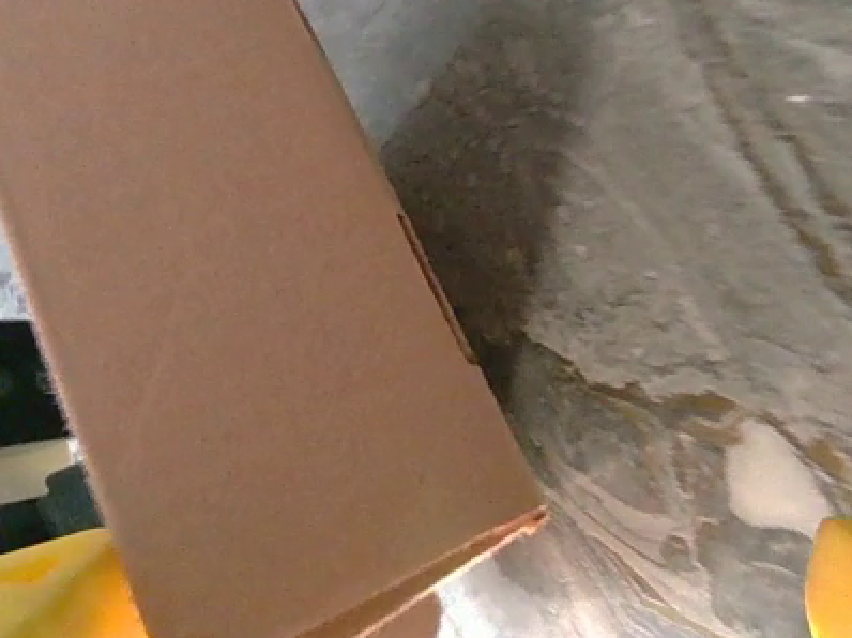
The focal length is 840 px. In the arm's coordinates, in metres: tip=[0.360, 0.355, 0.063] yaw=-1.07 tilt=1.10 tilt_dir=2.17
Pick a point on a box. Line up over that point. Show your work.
Box: pixel (302, 454)
Where the gripper would land: (483, 563)
Offset right in the picture: about -0.010 m
Offset up in the picture: about 0.016 m
Picture right, in the arm's axes = (cos(yaw), sin(yaw)) = (cos(-1.07), sin(-1.07)) = (0.480, -0.877)
Picture up, in the arm's axes = (-sin(yaw), cos(yaw)) = (0.877, 0.480)
Move = offset right * picture right + offset up * picture up = -0.010 * (0.480, -0.877) + 0.016 * (0.877, 0.480) = (0.009, 0.016) m
New position = tip + move = (0.360, 0.355) + (0.009, 0.016) = (0.369, 0.371) m
Distance to move = sqrt(0.009^2 + 0.016^2) = 0.018 m
Already lined up (within 0.02 m)? 0.018 < 0.02, so yes
